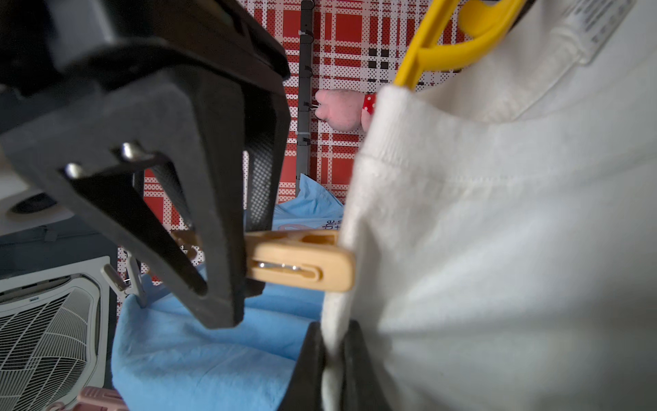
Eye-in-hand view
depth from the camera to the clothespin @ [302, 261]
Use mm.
75
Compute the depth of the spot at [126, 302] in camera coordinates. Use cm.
24.1
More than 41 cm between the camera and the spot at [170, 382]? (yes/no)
no
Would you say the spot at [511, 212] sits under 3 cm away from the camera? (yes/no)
no
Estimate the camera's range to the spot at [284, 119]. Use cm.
8.5
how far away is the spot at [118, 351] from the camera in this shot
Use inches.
7.6
